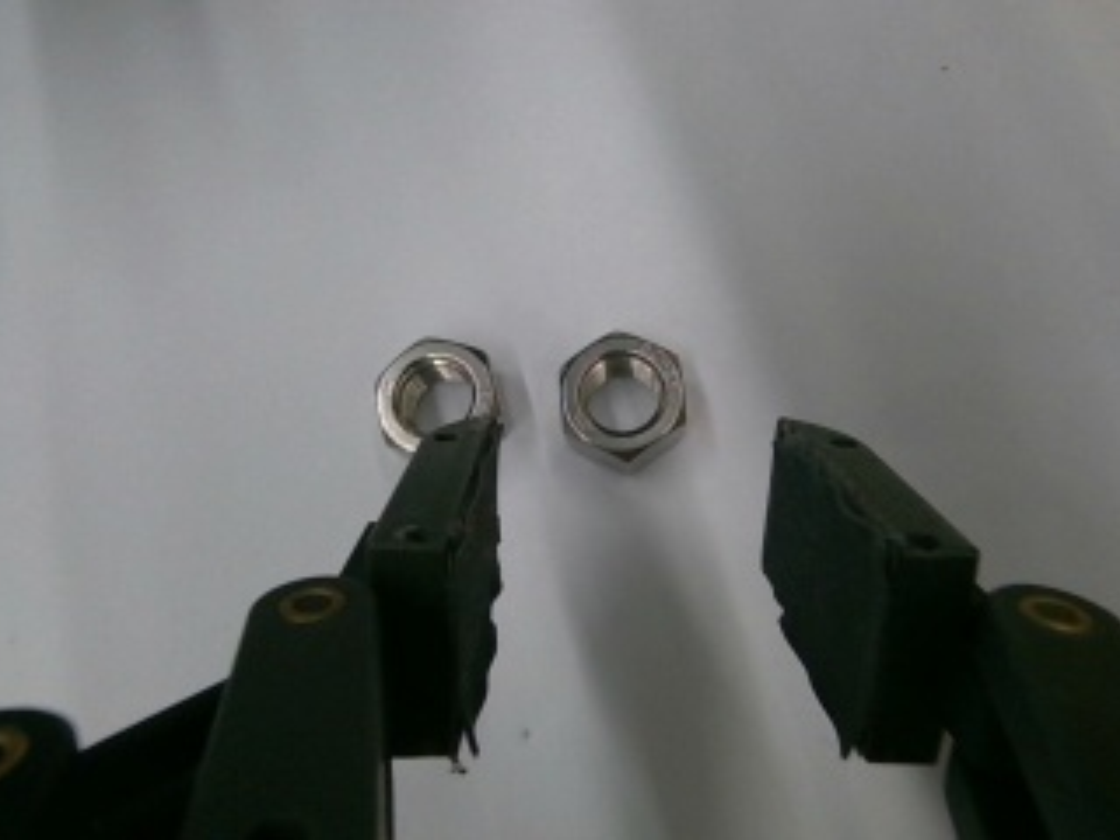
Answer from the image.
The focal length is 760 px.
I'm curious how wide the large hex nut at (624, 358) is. 2.1cm
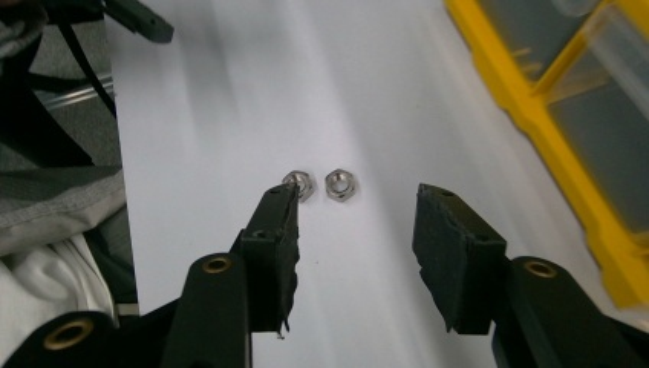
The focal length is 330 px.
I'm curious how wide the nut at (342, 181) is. 2.2cm
